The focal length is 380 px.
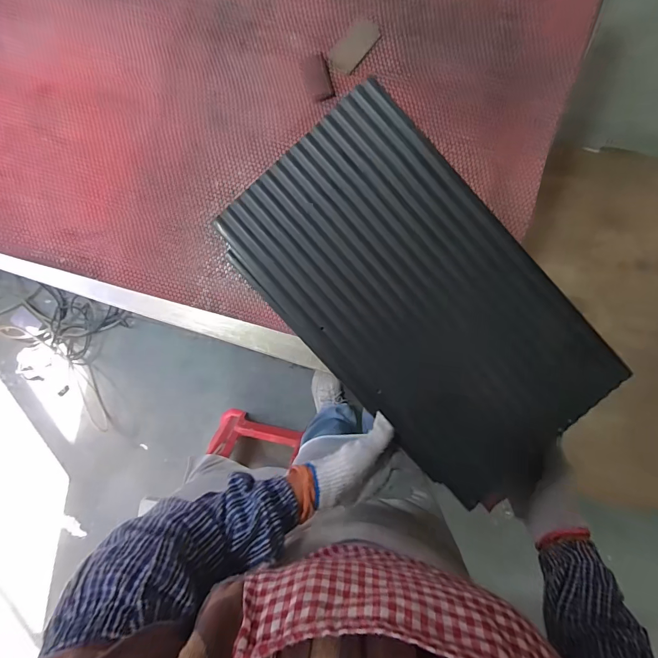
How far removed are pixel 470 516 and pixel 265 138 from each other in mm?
1281

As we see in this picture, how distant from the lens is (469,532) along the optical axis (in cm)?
124.6

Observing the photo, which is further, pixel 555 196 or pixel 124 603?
pixel 555 196

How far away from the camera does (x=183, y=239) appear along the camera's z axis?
1.823 ft

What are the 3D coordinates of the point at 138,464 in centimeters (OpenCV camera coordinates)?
(-67.6, 47.9, 134.1)

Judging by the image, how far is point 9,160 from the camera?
21.41 inches

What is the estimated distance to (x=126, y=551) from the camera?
0.296m

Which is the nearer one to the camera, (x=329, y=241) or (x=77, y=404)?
(x=329, y=241)

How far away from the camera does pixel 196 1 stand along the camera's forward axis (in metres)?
0.526

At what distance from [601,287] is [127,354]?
1570 millimetres

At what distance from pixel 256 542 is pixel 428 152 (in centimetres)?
44.8

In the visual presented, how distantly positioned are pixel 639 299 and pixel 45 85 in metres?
1.489

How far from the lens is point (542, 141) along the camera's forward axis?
0.506 meters

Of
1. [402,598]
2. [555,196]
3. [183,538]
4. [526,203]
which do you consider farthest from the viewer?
[555,196]

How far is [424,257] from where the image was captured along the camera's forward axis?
424 millimetres

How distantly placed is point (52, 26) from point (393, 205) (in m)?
0.558

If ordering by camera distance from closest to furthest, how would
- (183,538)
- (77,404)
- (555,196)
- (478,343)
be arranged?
(183,538)
(478,343)
(555,196)
(77,404)

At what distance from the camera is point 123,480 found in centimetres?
133.6

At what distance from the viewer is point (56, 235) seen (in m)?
0.547

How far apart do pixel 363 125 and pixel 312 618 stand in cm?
44.2

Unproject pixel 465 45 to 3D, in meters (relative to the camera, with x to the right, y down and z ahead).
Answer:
(0.187, -0.387, 0.516)

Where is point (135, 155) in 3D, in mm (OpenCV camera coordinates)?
(-282, -253, 549)

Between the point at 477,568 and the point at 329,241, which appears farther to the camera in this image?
the point at 477,568
